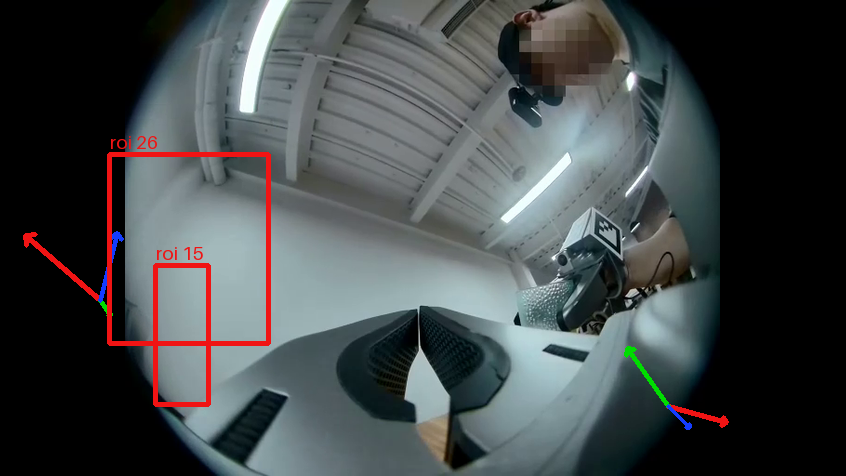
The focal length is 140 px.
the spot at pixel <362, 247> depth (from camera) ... 5ft
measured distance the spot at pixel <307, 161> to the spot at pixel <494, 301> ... 11ft
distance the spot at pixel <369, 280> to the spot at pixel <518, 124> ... 8ft
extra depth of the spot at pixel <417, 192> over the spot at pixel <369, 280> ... 2ft
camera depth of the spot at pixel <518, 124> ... 4ft
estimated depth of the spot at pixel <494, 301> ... 7ft
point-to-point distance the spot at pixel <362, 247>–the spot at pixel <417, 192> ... 3ft
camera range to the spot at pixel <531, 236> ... 10ft
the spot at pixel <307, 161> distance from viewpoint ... 4ft
